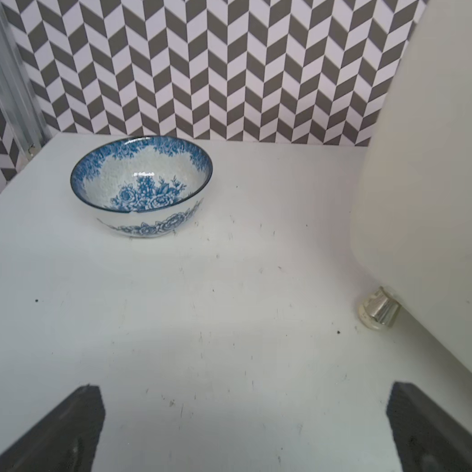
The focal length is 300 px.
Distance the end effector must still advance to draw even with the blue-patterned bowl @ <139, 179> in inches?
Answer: 9.3 in.
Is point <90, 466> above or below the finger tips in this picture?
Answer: Below.
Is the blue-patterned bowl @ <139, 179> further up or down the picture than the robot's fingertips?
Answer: Up.
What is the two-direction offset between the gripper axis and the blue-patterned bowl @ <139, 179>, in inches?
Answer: 3.6 in left and 0.8 in down.
